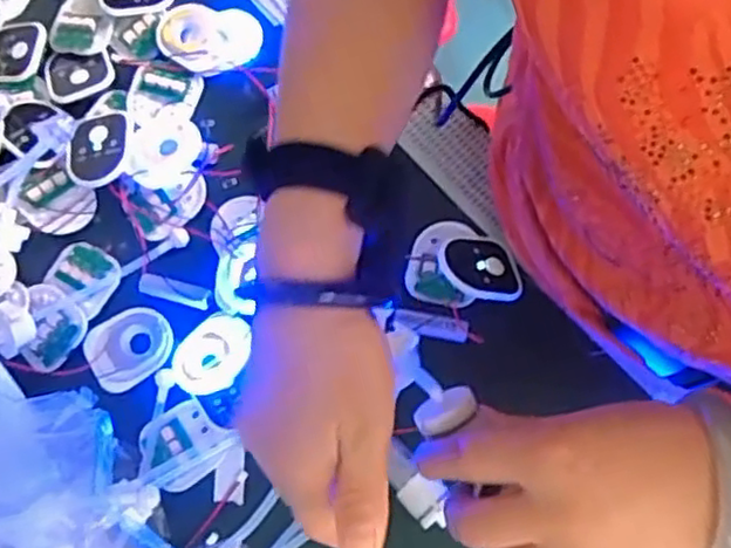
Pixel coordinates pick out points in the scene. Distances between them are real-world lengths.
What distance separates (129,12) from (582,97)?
438 mm

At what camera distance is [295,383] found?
0.312 meters

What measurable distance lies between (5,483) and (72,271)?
0.499 ft

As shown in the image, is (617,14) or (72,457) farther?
(72,457)

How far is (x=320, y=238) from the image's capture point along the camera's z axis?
0.313 m

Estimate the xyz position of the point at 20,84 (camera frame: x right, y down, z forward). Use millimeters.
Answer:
(-261, -143, 578)

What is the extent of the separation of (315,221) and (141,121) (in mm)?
299

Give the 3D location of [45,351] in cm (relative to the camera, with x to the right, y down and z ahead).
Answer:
(-21.7, 5.3, 51.7)

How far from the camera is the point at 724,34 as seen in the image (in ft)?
0.697

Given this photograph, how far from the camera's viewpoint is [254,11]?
0.589 metres

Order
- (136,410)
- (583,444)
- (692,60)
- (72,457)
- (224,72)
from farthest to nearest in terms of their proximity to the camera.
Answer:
(224,72), (136,410), (72,457), (583,444), (692,60)

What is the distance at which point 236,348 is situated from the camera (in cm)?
50.4

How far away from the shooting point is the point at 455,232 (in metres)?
0.532

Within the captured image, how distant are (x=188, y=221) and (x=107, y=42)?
0.161 meters

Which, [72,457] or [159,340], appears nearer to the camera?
[72,457]

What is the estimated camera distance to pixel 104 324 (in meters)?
0.525

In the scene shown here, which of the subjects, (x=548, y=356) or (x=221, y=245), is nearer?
(x=221, y=245)

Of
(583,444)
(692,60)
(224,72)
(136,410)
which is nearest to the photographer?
(692,60)

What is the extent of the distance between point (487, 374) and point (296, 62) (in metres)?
0.311

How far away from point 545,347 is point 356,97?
296mm

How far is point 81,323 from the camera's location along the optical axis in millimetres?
522

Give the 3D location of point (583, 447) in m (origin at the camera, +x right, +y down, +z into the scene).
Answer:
(0.085, 0.068, 0.297)

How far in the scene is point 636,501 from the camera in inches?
11.50
